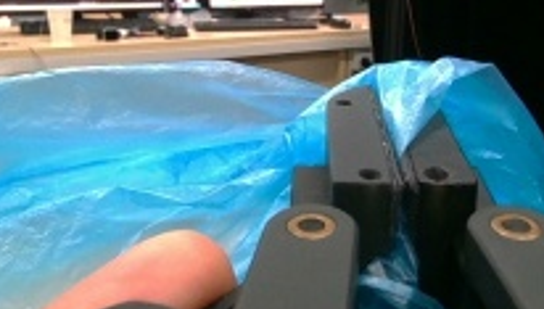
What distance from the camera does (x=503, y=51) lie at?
56.71 inches

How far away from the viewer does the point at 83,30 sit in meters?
1.829

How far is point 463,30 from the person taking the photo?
1.533 meters

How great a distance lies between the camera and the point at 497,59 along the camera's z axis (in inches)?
57.52

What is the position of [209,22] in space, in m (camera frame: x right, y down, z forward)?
(-0.223, -0.488, 2.108)

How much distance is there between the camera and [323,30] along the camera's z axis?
2.101 m

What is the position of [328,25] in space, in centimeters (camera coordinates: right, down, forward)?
(22.4, -50.4, 218.4)

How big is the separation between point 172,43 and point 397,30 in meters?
0.672

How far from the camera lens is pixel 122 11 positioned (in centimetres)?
212.1

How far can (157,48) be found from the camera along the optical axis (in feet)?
5.598

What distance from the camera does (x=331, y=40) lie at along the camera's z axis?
202.0 cm

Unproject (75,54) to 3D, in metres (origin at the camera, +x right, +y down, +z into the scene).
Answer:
(-0.535, -0.279, 1.613)

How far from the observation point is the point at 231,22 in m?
2.164
